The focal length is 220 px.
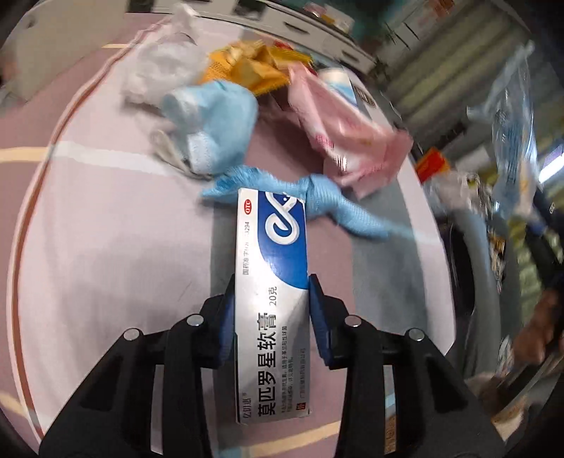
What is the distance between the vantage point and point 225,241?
0.462ft

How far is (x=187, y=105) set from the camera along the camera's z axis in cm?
12.5

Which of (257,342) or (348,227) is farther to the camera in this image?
(348,227)

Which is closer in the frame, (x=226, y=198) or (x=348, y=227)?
(x=226, y=198)

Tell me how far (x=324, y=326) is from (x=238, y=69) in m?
0.220

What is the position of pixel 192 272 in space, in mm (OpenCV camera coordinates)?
(-50, 28, 124)

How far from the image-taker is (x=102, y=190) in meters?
0.111

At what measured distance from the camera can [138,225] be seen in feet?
0.384

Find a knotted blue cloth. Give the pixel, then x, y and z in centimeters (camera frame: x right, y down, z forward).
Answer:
[338,208], at (5.7, -1.6, 18.4)

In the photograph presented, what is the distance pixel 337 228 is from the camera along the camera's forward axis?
7.61 inches

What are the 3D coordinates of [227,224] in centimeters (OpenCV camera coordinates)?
(-3.2, -0.2, 14.6)

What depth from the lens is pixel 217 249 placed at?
0.448 feet

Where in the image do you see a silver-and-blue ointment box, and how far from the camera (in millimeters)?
(271,299), 102 millimeters

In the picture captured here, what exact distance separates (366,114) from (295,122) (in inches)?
8.83

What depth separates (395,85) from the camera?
1.938 m

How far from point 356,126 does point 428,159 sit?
4.222 ft

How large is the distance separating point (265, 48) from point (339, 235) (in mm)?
206

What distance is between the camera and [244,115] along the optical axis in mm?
138

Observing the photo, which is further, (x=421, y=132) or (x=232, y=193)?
(x=421, y=132)
